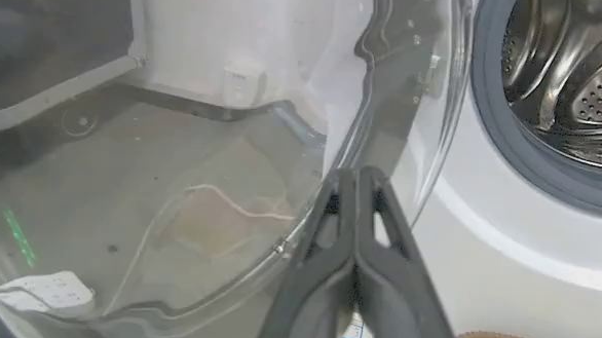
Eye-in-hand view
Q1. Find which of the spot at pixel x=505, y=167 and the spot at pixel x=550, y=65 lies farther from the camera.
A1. The spot at pixel x=550, y=65

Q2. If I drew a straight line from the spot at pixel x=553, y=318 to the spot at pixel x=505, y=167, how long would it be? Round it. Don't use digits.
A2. Seven inches

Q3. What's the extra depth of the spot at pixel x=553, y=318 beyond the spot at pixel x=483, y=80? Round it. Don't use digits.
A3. Three inches

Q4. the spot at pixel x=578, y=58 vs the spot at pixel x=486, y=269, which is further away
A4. The spot at pixel x=578, y=58

